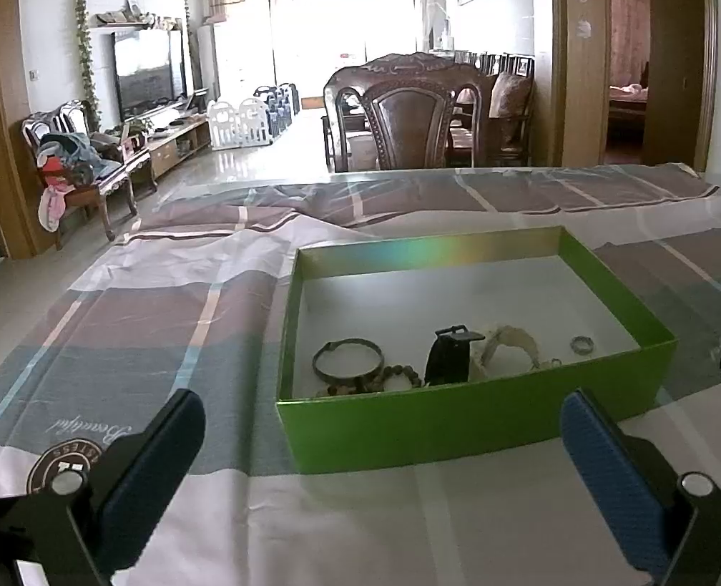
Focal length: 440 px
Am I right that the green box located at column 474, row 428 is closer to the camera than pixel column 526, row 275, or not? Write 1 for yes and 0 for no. 1
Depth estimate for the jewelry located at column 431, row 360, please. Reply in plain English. Its depth is about 30.2 cm.
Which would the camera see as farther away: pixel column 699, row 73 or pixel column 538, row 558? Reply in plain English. I'd go with pixel column 699, row 73.
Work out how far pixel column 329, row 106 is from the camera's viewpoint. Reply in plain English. 109.8 cm or so.
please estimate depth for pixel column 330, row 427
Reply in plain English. Pixel column 330, row 427 sits about 25.7 cm away.
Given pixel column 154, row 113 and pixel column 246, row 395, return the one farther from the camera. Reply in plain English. Pixel column 154, row 113 is deeper.
